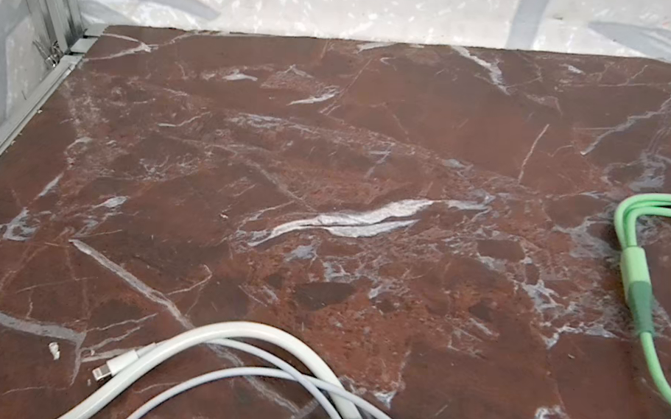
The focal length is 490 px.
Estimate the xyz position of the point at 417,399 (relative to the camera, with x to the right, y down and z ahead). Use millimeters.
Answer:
(29, 69, 202)

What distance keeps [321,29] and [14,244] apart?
12.17 inches

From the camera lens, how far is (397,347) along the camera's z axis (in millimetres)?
217

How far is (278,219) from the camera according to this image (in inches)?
10.31

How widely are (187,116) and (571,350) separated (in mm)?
240

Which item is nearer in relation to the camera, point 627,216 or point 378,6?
point 627,216

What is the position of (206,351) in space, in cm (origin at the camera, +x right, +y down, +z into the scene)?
(-5.5, 5.6, 20.1)

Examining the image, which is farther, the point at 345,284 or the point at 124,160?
the point at 124,160

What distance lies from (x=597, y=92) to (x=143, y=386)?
33.2 cm

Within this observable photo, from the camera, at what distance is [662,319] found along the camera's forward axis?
9.69 inches

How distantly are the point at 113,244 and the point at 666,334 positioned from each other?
0.807ft

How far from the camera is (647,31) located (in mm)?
441

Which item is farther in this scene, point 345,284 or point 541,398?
point 345,284

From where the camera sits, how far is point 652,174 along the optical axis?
317 mm

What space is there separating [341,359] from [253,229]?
81mm

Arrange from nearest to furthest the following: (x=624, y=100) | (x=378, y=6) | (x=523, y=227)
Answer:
(x=523, y=227) → (x=624, y=100) → (x=378, y=6)

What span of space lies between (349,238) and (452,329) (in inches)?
2.46

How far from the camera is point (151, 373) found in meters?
0.190

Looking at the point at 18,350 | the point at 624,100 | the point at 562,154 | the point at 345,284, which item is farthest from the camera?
the point at 624,100

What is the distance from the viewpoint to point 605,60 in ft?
1.330

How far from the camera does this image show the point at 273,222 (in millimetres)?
260

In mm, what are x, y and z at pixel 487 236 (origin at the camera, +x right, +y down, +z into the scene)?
(70, 14, 270)

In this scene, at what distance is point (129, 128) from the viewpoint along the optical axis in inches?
12.03
